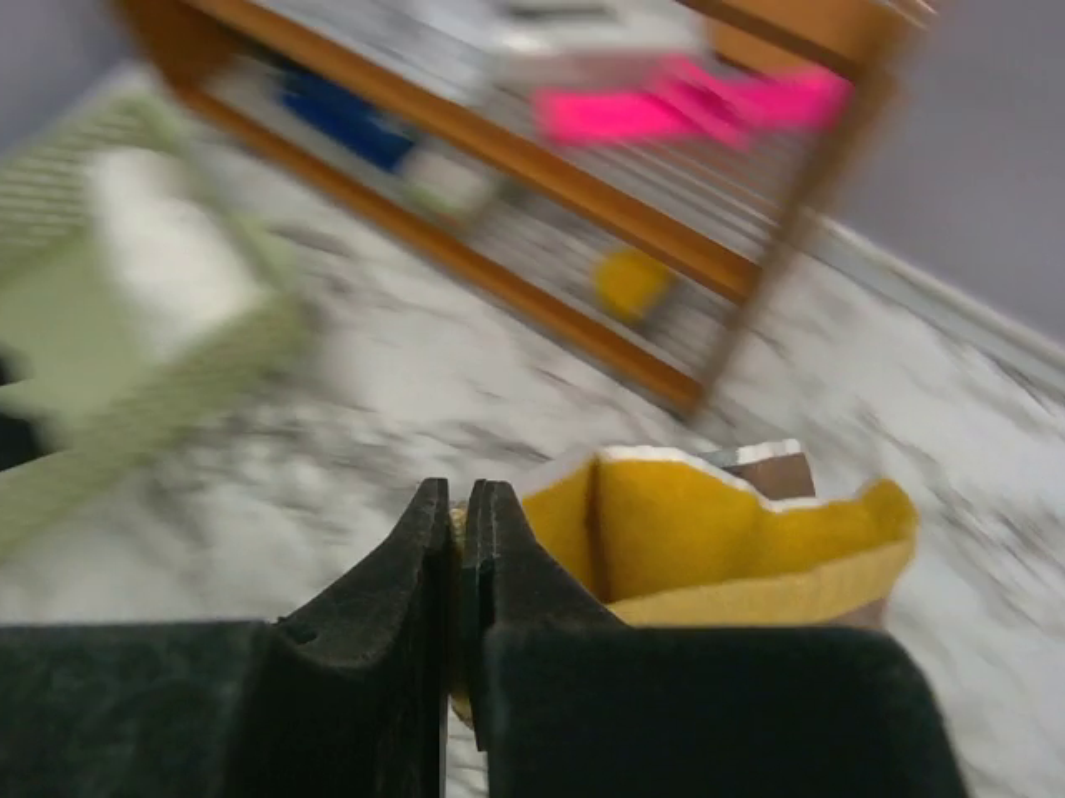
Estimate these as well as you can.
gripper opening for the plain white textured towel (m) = 0.076
